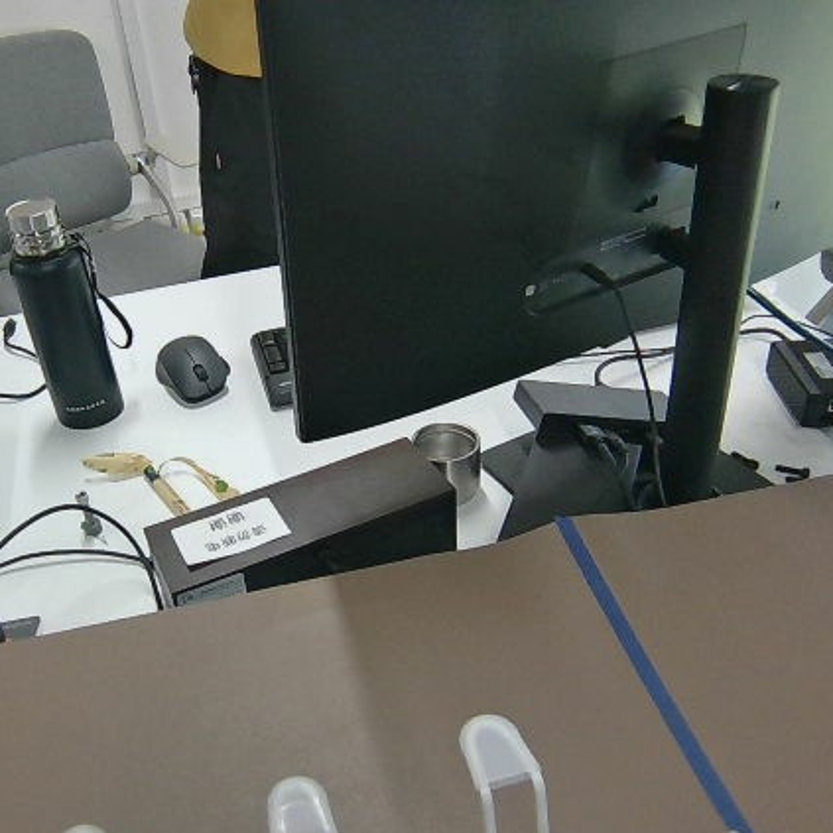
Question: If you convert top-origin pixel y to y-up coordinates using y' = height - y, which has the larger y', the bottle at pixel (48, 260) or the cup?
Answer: the bottle

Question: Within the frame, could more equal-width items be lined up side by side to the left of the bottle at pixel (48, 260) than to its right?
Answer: no

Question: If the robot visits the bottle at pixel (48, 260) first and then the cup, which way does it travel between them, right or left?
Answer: right

